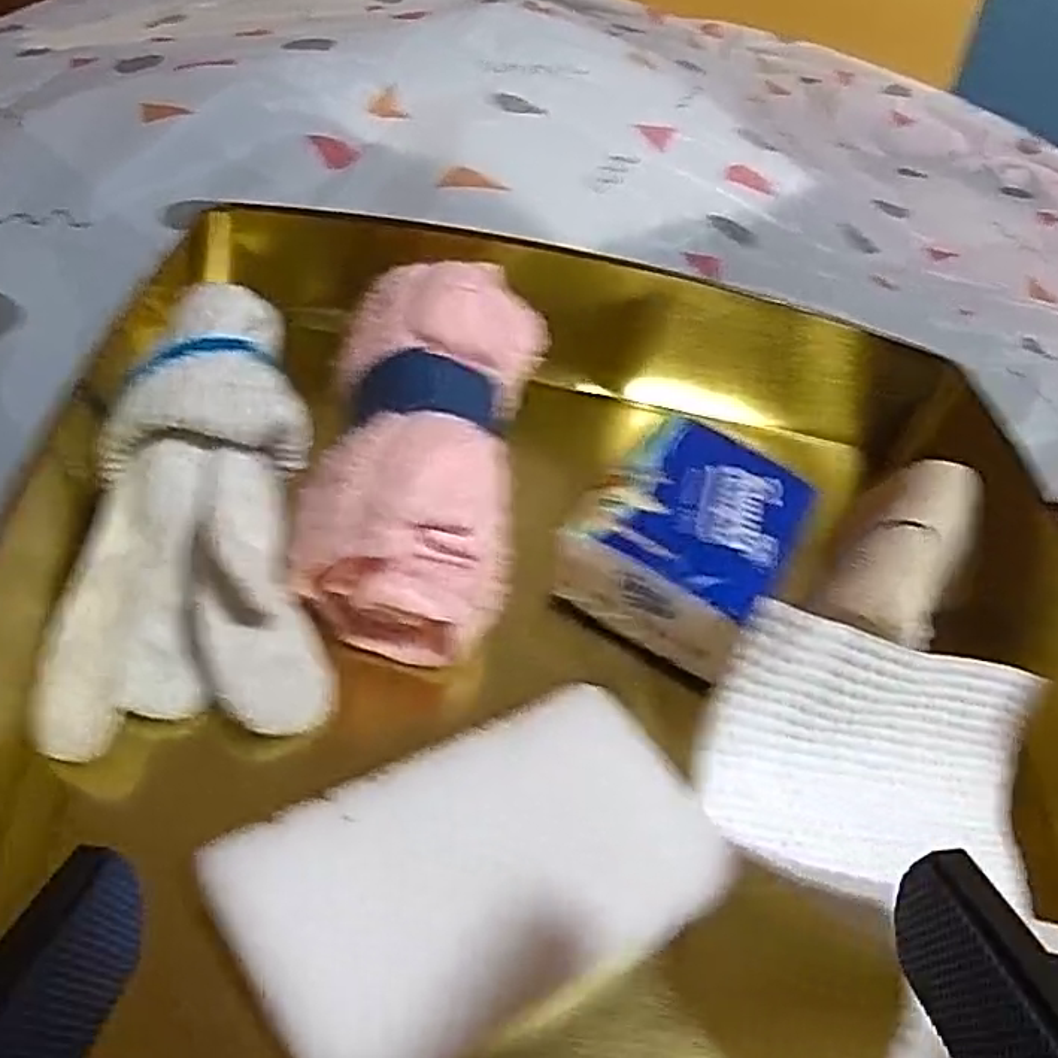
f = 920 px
> Give three numbers, x, y, z, in cm: the position of the beige roll relative to the camera, with axes x right, y down, z forward.
(10.5, -1.3, 23.1)
> What are the camera-frame x, y, z coordinates of the blue tissue pack, in cm? The axes are x right, y down, z forward.
(4.2, -1.2, 22.7)
